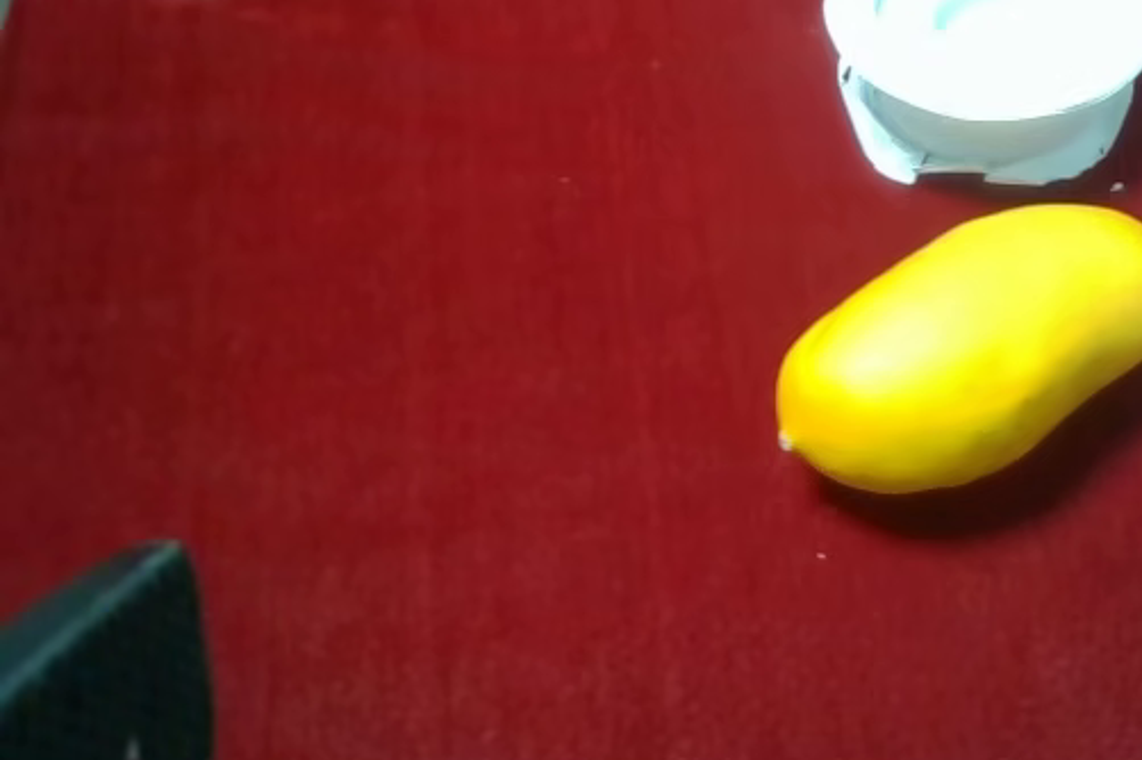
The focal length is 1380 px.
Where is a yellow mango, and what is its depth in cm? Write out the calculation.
Position in the image: (972, 347)
Edge pixels: (911, 257), (1043, 436)
Apparent size = sqrt((1043 - 911)**2 + (436 - 257)**2) = 222 px
Actual size ~ 5.7 cm
Depth = focal length * actual size / apparent size = 1380 * 5.7 / 222 = 35.4 cm
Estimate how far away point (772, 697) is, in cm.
35.0
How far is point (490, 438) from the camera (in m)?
0.387
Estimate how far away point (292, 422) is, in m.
0.389
